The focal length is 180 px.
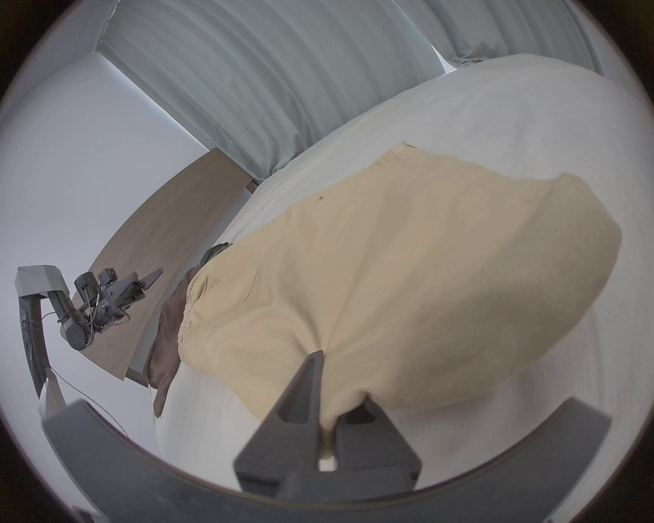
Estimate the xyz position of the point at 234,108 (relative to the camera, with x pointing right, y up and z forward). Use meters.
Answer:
(-0.599, 0.997, 0.851)

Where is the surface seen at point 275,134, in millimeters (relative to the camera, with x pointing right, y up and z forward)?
(-333, 831, 987)

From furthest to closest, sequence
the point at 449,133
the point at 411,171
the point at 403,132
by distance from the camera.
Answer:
the point at 403,132 → the point at 449,133 → the point at 411,171

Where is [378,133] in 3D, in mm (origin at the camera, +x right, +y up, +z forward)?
(116, 286, 340)

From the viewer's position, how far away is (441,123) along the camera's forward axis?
0.202 meters

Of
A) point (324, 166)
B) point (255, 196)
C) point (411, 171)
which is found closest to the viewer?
point (411, 171)

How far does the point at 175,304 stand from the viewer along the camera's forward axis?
1.280 ft

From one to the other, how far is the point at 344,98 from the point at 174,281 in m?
1.331

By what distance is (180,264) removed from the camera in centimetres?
77.0

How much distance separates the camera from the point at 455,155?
0.142 metres

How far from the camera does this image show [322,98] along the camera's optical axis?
0.790m

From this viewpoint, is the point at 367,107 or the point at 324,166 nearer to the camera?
the point at 324,166

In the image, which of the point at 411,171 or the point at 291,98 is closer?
the point at 411,171

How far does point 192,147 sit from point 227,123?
1.101ft

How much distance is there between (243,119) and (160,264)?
3.352ft

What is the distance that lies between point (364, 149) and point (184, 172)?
3.821 feet

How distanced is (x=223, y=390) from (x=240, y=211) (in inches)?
41.89

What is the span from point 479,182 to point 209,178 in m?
1.360

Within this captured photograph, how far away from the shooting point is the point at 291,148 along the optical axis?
1.047 meters

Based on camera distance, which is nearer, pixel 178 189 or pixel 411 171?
pixel 411 171

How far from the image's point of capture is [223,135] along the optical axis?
101.1 cm

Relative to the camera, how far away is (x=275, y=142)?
1.041m

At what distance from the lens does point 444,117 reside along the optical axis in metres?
0.205
